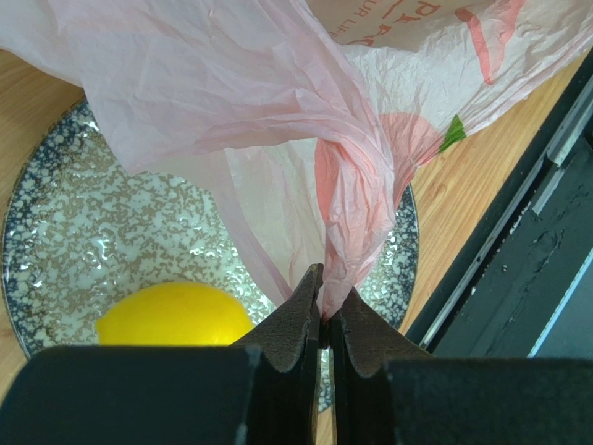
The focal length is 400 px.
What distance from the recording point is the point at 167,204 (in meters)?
0.264

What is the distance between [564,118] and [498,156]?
0.322ft

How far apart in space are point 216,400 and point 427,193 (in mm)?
337

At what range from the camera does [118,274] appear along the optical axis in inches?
10.24

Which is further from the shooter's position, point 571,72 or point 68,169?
point 571,72

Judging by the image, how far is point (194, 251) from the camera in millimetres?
274

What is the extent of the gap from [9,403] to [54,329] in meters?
0.249

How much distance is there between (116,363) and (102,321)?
0.252 m

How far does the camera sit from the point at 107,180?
25.0cm

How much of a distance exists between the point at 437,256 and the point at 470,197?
0.064m

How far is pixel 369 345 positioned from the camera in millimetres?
79

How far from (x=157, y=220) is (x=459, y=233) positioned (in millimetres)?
260

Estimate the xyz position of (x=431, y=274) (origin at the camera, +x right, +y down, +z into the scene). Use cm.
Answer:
(12.4, 4.8, 35.8)

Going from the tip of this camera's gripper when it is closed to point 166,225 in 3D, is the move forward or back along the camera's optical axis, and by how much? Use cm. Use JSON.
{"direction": "forward", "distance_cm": 11.7}

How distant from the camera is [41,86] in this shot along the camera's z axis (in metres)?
0.240

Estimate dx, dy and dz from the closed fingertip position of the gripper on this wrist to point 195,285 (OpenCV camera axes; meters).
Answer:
(-0.078, 0.022, 0.125)

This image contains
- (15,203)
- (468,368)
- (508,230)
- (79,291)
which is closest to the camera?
(468,368)

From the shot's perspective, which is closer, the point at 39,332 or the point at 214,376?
the point at 214,376

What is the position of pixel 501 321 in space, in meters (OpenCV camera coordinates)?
(0.210, 0.101, 0.392)

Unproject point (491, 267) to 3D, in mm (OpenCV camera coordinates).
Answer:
(193, 45, 381)

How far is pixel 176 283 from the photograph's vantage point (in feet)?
0.891

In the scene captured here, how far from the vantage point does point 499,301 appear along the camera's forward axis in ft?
1.274

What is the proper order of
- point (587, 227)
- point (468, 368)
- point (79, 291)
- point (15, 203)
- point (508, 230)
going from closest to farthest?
1. point (468, 368)
2. point (15, 203)
3. point (79, 291)
4. point (508, 230)
5. point (587, 227)

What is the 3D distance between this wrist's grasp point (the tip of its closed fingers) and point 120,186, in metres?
0.163

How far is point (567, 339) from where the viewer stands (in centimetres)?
43.4

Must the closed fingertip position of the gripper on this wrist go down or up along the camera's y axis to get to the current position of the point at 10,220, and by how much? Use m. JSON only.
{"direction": "up", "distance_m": 0.021}

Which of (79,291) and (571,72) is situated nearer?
(79,291)
